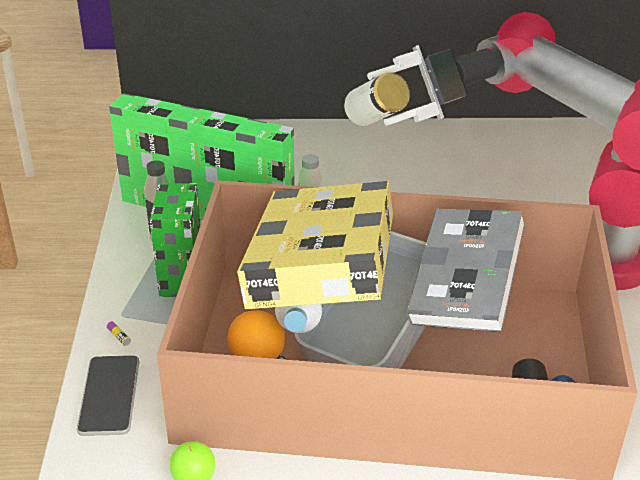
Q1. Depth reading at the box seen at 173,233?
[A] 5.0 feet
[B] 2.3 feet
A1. [A] 5.0 feet

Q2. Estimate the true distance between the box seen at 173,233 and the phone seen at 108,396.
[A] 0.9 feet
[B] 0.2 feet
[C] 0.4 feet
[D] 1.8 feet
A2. [A] 0.9 feet

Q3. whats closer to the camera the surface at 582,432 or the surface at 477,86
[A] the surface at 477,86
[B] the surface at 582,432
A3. [B] the surface at 582,432

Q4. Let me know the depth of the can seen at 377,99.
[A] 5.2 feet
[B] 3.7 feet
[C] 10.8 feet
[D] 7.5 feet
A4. [A] 5.2 feet

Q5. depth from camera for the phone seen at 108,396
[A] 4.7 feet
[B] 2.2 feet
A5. [A] 4.7 feet

